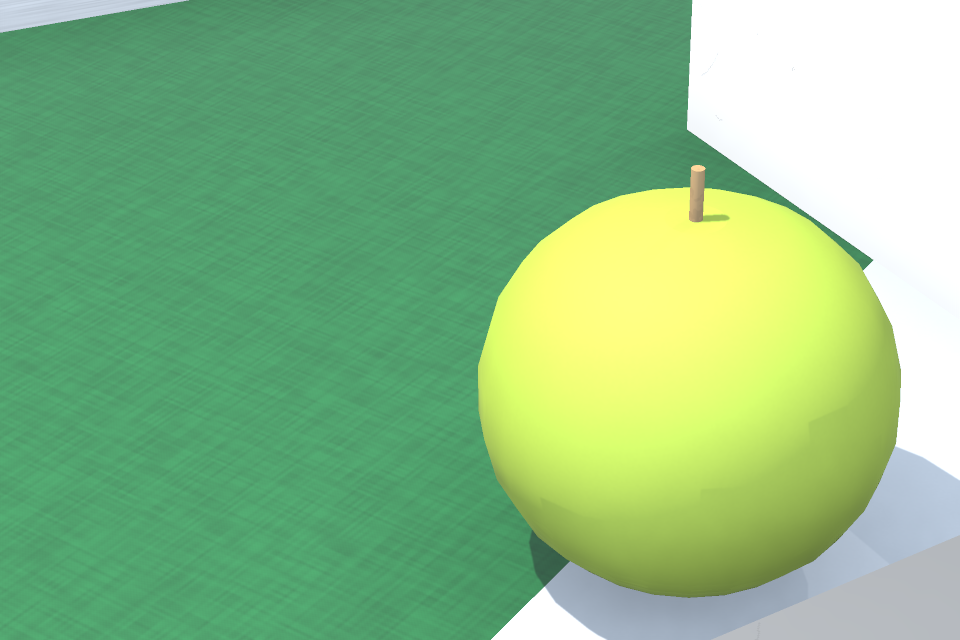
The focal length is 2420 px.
### Q: distance between the spot at pixel x=711, y=120 and the spot at pixel x=870, y=135? In millimetres, please. A rough figure will do.
67 mm

### I'm trying to figure out if the spot at pixel x=660, y=593 or the spot at pixel x=870, y=135 is closer to the camera. Which?
the spot at pixel x=660, y=593

### How far off is the spot at pixel x=301, y=603 from whoever took this picture? In millimetres, please. A rough figure will do.
455 mm

